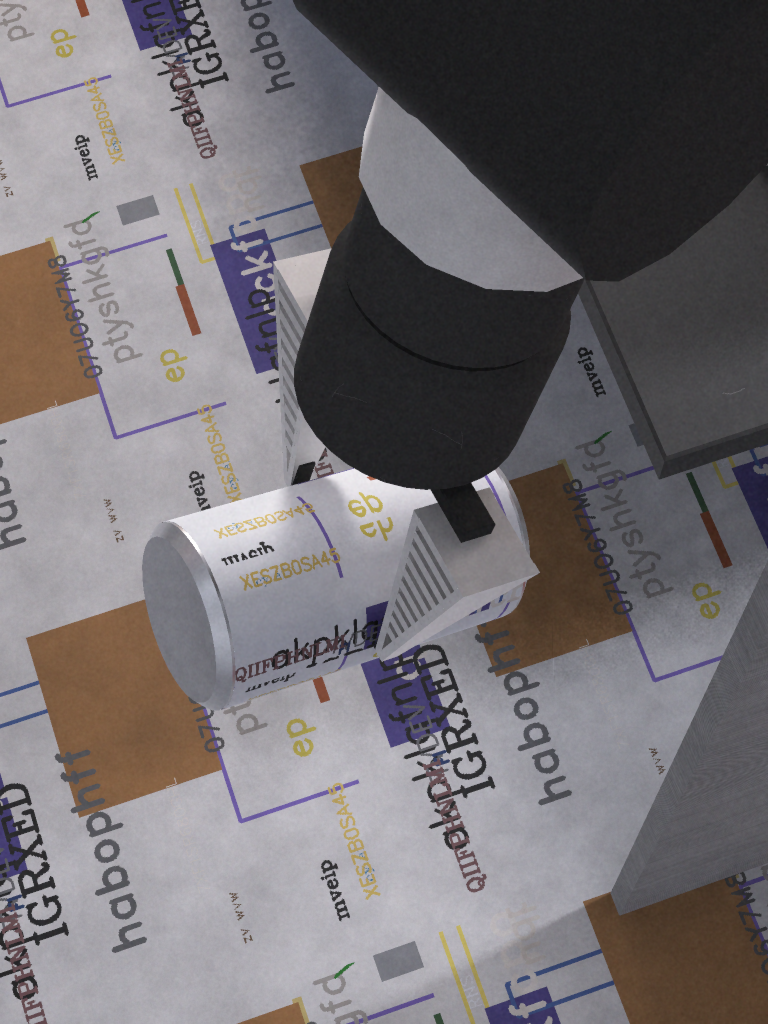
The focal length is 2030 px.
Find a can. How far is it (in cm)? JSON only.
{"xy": [289, 583], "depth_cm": 66.2}
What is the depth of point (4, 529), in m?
1.818
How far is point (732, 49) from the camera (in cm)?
44.2
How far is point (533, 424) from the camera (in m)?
1.853
